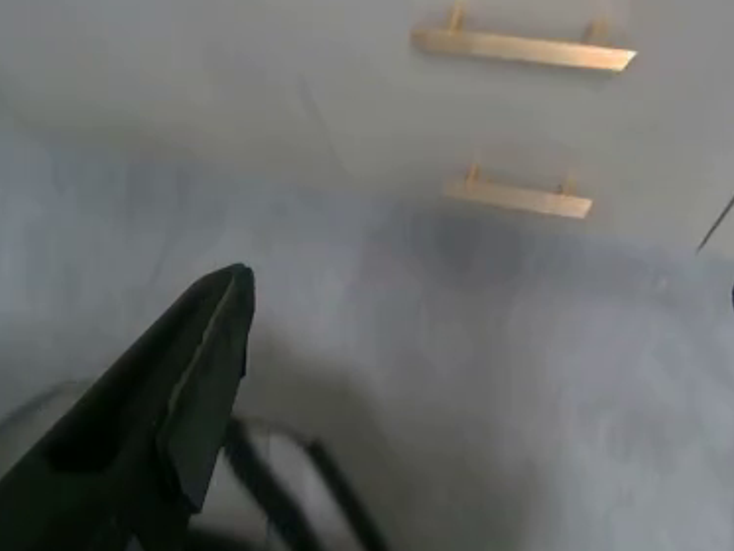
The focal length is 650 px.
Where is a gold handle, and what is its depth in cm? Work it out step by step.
Pixel: (569, 54)
Edge pixels: (428, 27), (630, 49)
Size in the image = sqrt((630 - 428)**2 + (49 - 27)**2) = 203 px
Actual size ~ 13.9 cm
Distance from the camera = focal length * actual size / size in the image = 650 * 13.9 / 203 = 44.5 cm
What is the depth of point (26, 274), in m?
0.94
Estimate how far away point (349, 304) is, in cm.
87.1
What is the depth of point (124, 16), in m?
0.53
